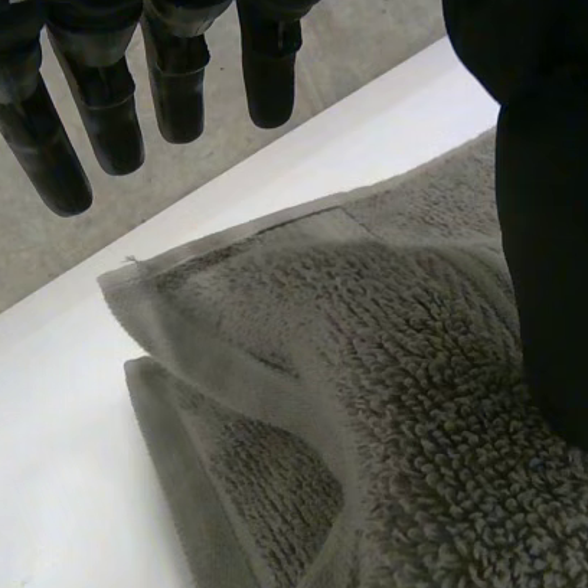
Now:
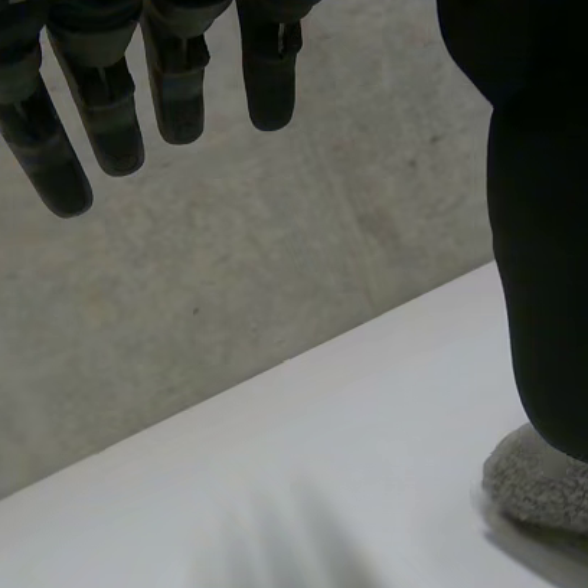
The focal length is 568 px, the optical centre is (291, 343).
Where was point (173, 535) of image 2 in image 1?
[114, 339]
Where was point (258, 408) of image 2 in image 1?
[194, 218]
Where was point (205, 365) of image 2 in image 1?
[125, 188]
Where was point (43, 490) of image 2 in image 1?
out of view
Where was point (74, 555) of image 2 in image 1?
out of view
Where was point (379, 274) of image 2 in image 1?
[313, 64]
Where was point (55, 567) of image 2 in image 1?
out of view
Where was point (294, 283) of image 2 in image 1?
[216, 79]
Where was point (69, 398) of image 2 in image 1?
out of view
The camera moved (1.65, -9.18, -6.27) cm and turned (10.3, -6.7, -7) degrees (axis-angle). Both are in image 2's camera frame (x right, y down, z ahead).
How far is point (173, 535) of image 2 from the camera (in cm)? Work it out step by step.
Same point in image 1: (114, 339)
Lens distortion: small
Without the rotation = (114, 339) rotated by (-10.3, 6.7, 7) degrees = (179, 423)
Disparity in y = 423 - 535 = -112 px
Pixels from centre = 423 - 343 = 80 px
Depth = (focal length · move down - pixels from centre · move ahead) / disparity = (568 · (-9.18) - 80 · (-6.27)) / (-112) = (-5214.24 - (-501.6)) / (-112) = -4712.64 / (-112) = 42.1 cm
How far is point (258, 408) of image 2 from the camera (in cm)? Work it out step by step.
Same point in image 1: (194, 218)
Lens distortion: small
Without the rotation = (194, 218) rotated by (-10.3, 6.7, 7) degrees = (272, 316)
Disparity in y = 316 - 408 = -92 px
Pixels from centre = 316 - 343 = -27 px
Depth = (focal length · move down - pixels from centre · move ahead) / disparity = (568 · (-9.18) - (-27) · (-6.27)) / (-92) = (-5214.24 - 169.29) / (-92) = -5383.53 / (-92) = 58.5 cm
